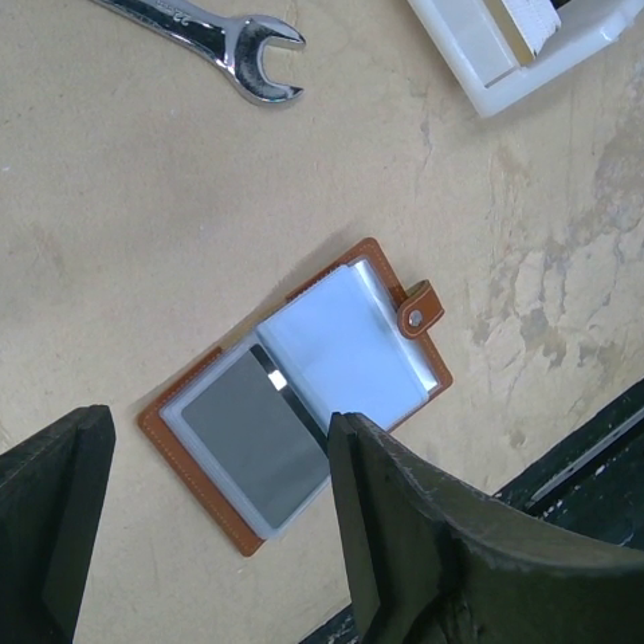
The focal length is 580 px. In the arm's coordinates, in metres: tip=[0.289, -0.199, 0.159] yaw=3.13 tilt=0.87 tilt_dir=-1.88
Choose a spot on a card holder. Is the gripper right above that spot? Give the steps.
Card holder: pixel (417, 309)
Going straight down, the gripper lands at: (132, 367)
Offset right in the picture ≈ 0.148 m
Offset up in the picture ≈ 0.031 m
Picture right, in the arm's axes = (cos(yaw), sin(yaw)) = (cos(3.13), sin(3.13)) = (-1.000, 0.012)
Picture up, in the arm's axes = (-sin(yaw), cos(yaw)) = (-0.012, -1.000)
Move = offset right × picture right + offset up × picture up = 0.148 × (-1.000, 0.012) + 0.031 × (-0.012, -1.000) = (-0.148, -0.029) m
Target = tip + move = (0.289, -0.199) + (-0.148, -0.029) = (0.141, -0.228) m
Length of the move = √((-0.148)² + (-0.029)²) = 0.151 m
Lined up (within 0.02 m)? 0.151 ≥ 0.02, so no
